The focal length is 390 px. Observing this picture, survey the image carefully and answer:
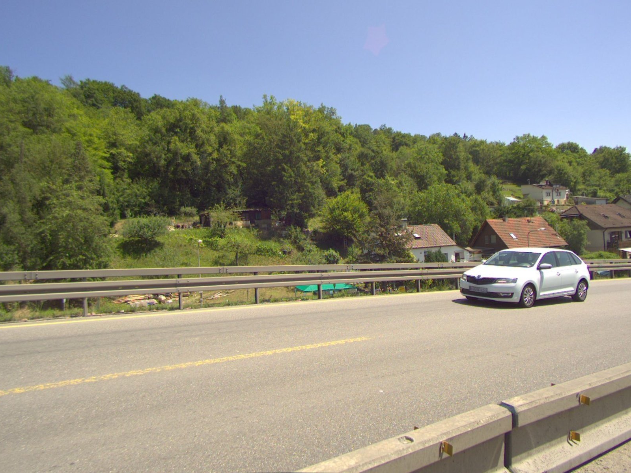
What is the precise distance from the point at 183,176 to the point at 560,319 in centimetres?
6792

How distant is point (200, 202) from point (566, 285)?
63382mm

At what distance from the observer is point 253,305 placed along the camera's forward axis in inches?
350

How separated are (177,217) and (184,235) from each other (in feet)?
31.5

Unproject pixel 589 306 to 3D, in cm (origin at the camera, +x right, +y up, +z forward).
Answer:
(657, -162, 970)

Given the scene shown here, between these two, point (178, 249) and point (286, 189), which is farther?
point (286, 189)

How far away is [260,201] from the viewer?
249 ft

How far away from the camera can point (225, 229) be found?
196 ft

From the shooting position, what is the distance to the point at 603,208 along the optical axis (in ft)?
225

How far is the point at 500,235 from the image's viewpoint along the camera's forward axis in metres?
59.3

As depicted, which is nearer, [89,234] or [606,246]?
[89,234]

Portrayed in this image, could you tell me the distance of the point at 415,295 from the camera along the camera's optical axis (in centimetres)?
1128

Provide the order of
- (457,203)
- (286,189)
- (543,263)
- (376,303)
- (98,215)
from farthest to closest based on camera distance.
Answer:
(457,203), (286,189), (98,215), (543,263), (376,303)

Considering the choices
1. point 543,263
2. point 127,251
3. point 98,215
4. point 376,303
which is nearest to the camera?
point 376,303

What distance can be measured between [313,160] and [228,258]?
3138 cm

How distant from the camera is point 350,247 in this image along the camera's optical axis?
185 feet

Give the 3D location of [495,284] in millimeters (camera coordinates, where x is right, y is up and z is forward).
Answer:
(4752, -1228, 10587)

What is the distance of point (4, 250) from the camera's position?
32940mm

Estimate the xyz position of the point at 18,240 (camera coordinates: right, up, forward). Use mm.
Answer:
(-27259, -309, 34240)

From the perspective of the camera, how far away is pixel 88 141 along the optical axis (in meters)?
53.8

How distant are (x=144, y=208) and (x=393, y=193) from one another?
4516 centimetres

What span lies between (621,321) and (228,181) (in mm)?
68229

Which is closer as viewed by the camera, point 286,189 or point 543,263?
point 543,263
